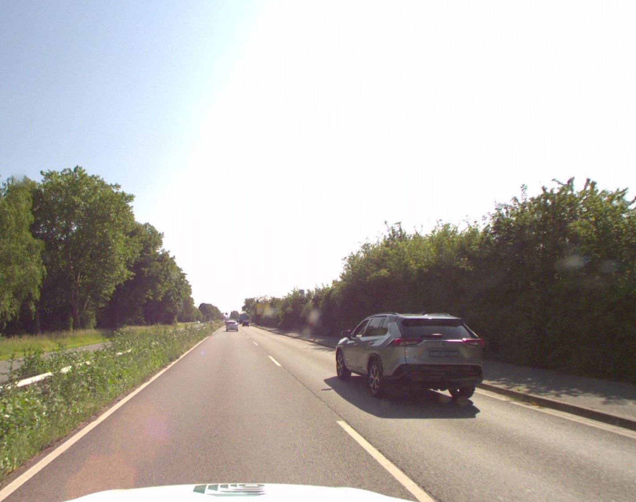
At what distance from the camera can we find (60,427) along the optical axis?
4936 millimetres

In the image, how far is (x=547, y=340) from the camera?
507 inches

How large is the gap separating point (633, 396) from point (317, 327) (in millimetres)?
33686

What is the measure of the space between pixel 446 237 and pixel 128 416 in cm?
1606

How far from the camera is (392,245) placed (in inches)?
1035

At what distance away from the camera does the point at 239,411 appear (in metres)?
6.79

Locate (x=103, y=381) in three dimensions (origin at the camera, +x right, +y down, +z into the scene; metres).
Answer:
(-3.94, 2.33, 7.20)

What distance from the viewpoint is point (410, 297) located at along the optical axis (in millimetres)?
22148

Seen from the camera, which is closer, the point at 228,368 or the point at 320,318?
the point at 228,368

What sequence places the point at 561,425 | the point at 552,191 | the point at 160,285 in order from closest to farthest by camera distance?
1. the point at 561,425
2. the point at 552,191
3. the point at 160,285

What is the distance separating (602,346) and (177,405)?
9608 millimetres

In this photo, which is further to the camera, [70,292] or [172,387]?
[70,292]

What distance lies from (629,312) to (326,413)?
7562 mm

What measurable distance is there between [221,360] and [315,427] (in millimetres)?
10387

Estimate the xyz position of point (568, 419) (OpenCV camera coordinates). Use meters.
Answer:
(3.68, 2.57, 7.29)

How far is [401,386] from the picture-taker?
7.65m

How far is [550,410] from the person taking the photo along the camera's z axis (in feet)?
26.5

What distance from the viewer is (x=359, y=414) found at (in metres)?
6.88

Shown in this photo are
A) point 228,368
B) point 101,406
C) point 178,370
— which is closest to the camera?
point 101,406

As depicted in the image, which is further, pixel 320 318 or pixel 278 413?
pixel 320 318

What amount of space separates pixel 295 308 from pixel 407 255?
36584 mm

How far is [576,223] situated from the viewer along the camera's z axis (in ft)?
43.4

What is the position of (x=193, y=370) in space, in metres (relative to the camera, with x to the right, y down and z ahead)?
(-3.69, 3.48, 12.23)
